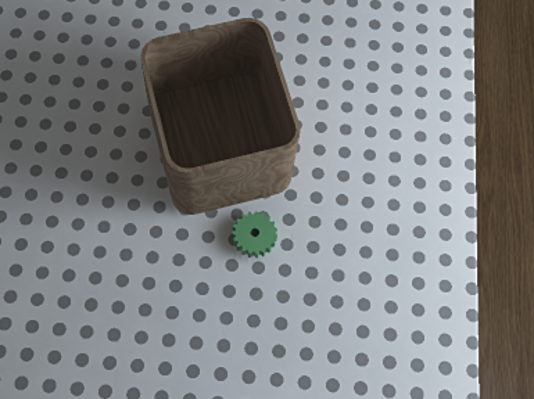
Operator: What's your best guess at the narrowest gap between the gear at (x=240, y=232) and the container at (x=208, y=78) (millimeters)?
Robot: about 12 millimetres
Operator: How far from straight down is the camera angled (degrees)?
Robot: about 19 deg
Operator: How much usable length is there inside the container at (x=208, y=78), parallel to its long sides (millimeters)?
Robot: about 108 millimetres
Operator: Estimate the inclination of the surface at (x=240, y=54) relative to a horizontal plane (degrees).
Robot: about 90 deg
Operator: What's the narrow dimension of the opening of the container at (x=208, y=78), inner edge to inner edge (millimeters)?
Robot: about 95 millimetres
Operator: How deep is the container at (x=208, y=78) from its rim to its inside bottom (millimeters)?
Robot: about 92 millimetres
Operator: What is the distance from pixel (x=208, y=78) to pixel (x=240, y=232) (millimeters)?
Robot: about 138 millimetres
